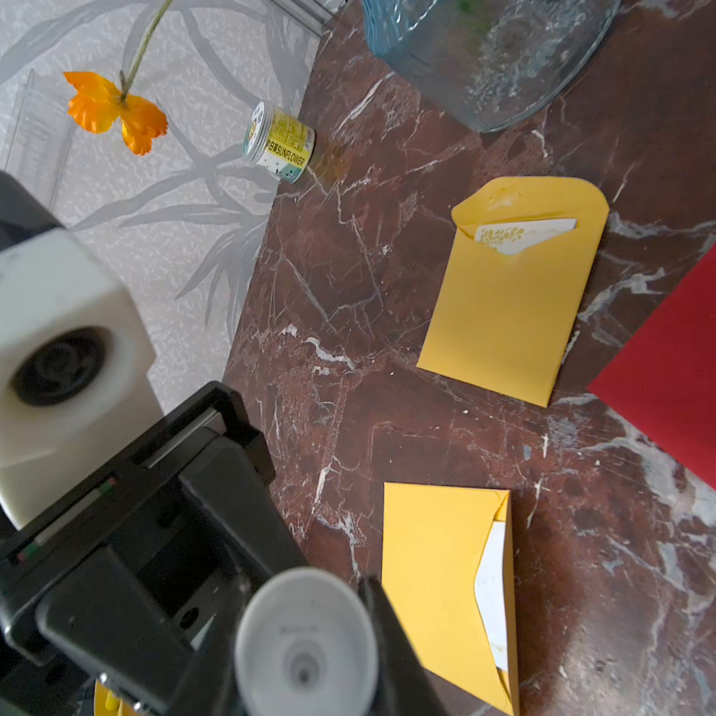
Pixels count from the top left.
If you guide a person facing the camera toward the yellow envelope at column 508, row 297 by clock directions, with 12 straight ahead, is it closer to 3 o'clock or 9 o'clock? 9 o'clock
Want the yellow envelope closer to the image centre? Push it from which side, left or right? Right
